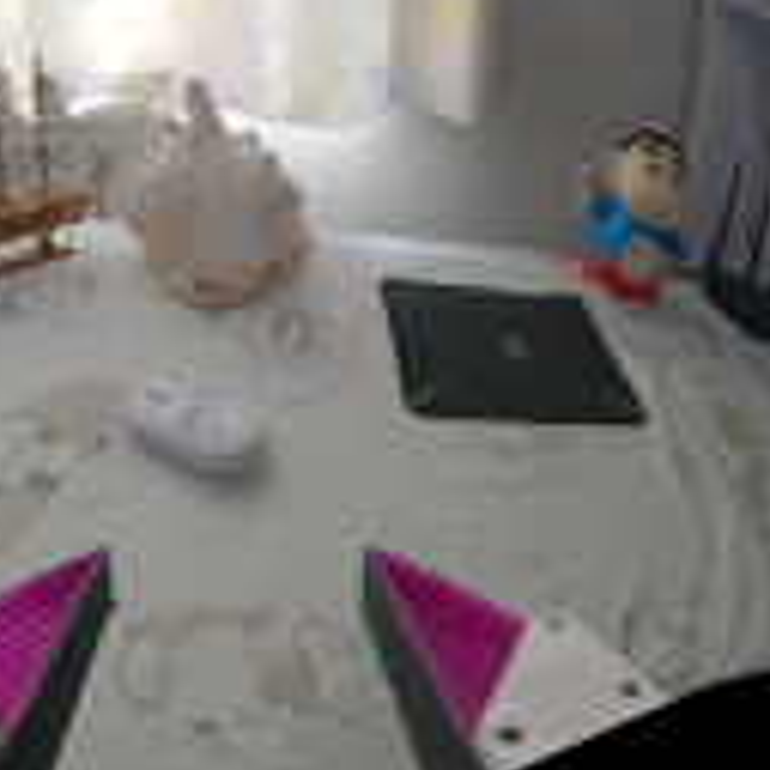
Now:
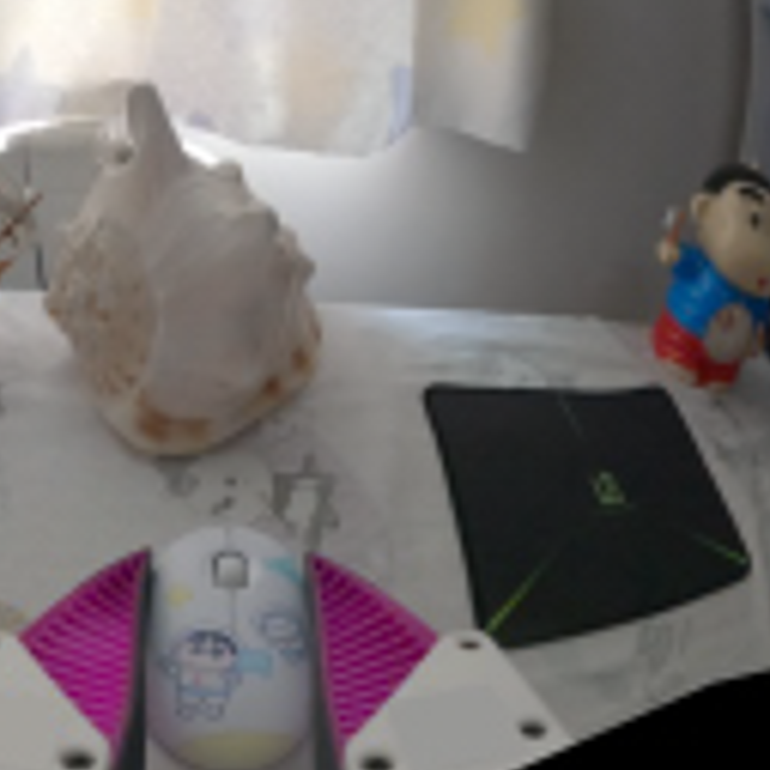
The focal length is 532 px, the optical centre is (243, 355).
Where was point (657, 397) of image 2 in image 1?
[572, 301]
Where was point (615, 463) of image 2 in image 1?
[524, 335]
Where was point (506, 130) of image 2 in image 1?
[462, 109]
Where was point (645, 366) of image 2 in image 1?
[565, 282]
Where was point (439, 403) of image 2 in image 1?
[392, 289]
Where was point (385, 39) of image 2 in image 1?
[362, 43]
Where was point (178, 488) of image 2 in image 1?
[216, 322]
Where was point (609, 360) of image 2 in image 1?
[535, 277]
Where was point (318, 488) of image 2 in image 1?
[304, 325]
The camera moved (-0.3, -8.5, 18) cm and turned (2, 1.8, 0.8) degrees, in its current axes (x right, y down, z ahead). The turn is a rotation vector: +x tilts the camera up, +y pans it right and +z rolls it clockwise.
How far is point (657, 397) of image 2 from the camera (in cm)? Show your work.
Same point in image 1: (572, 301)
Lens distortion: too large to triangulate
Estimated depth ≈ 35.8 cm
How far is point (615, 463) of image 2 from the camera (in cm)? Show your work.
Same point in image 1: (524, 335)
Lens distortion: too large to triangulate
Estimated depth ≈ 30.0 cm
